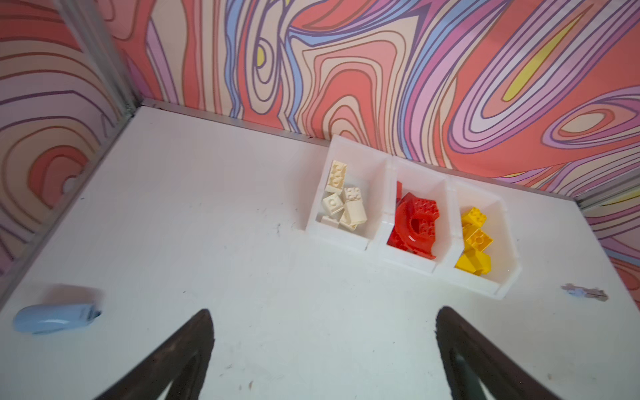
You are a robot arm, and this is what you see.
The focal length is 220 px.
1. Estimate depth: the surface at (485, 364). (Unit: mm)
65 mm.
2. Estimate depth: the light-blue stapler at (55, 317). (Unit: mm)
248 mm.
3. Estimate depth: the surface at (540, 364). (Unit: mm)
379 mm.
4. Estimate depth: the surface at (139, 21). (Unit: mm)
371 mm.
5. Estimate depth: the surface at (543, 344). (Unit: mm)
398 mm.
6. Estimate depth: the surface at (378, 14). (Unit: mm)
351 mm.
